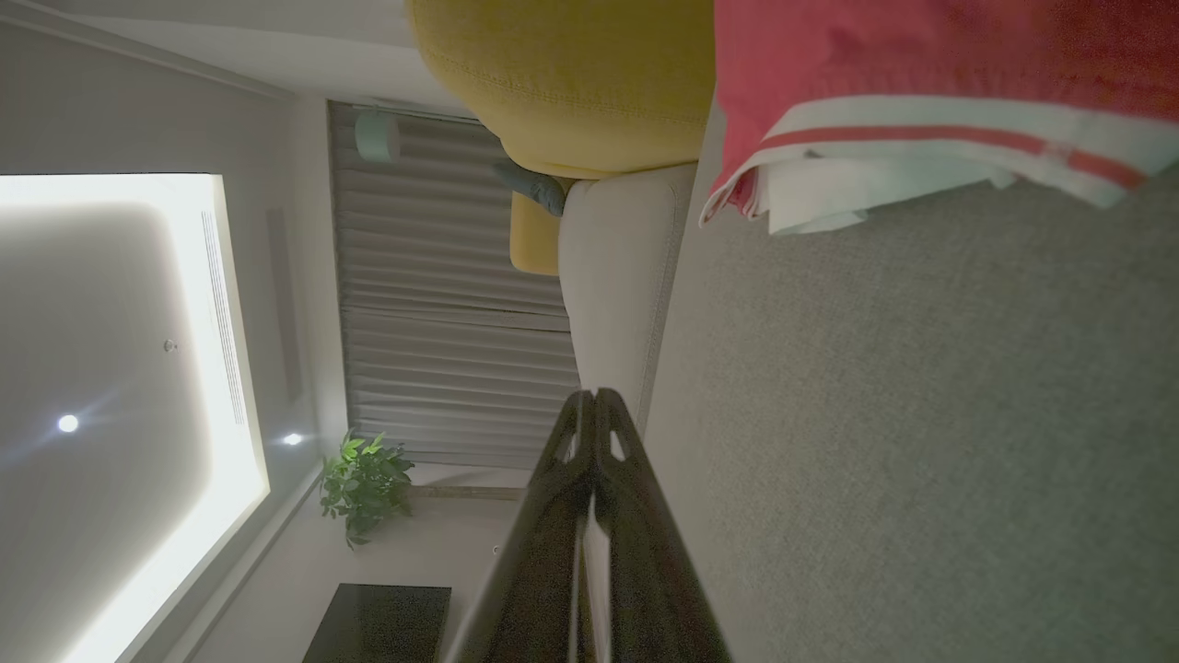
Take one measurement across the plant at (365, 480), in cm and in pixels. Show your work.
Actual span ≈ 70.8 cm
Opposite edges: (323, 509), (401, 457)
Span in the image = sqrt((401 - 323)^2 + (509 - 457)^2) = 94 px
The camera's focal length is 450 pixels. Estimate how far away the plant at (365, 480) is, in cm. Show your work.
Depth = focal length * actual span / span in the image = 450 * 70.8 / 94 = 338.9 cm
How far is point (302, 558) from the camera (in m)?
3.163
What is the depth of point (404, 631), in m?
2.679
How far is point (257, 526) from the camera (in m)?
3.292
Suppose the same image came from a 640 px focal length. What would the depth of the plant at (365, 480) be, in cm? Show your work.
Depth = focal length * actual span / span in the image = 640 * 70.8 / 94 = 482.0 cm
